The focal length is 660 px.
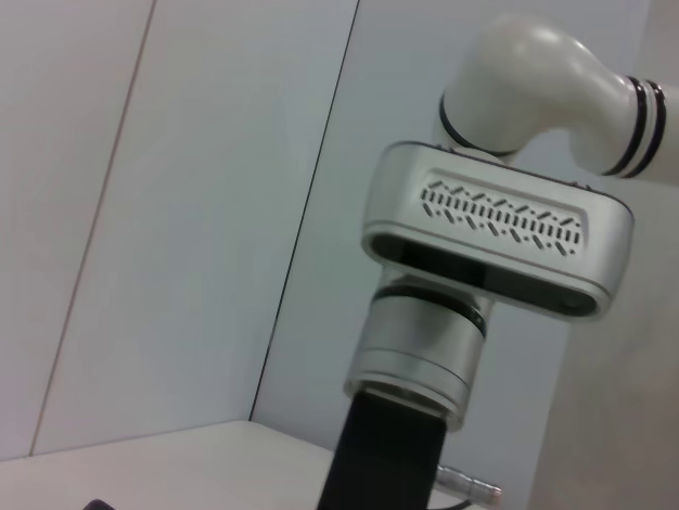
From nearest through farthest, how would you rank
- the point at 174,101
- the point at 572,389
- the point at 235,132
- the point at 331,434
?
the point at 174,101 < the point at 235,132 < the point at 331,434 < the point at 572,389

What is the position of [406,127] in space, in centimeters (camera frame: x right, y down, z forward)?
(9.4, -18.0, 93.2)

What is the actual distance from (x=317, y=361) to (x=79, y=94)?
503 mm

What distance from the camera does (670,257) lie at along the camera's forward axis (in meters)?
1.610

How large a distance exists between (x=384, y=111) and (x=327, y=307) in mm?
291

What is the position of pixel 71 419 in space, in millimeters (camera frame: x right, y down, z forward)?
(-252, 154, 622)

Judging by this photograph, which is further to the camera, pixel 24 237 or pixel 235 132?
pixel 235 132

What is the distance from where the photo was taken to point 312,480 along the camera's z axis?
0.734 m

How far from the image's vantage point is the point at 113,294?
2.071 ft

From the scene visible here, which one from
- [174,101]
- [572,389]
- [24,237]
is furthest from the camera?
[572,389]

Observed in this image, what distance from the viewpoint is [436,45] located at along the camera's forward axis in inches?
36.92

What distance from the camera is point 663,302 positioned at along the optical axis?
1.601 meters

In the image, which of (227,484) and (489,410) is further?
(489,410)

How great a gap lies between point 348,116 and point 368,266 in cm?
22.2

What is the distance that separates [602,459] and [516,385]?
2.931ft

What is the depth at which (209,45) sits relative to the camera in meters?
0.669

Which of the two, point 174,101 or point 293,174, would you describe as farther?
point 293,174

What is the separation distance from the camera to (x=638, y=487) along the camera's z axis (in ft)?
5.103

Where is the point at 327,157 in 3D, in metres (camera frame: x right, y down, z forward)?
(-0.018, -0.141, 0.956)

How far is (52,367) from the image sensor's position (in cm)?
58.4

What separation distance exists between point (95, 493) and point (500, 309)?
534mm

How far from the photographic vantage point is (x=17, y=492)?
1.689 ft
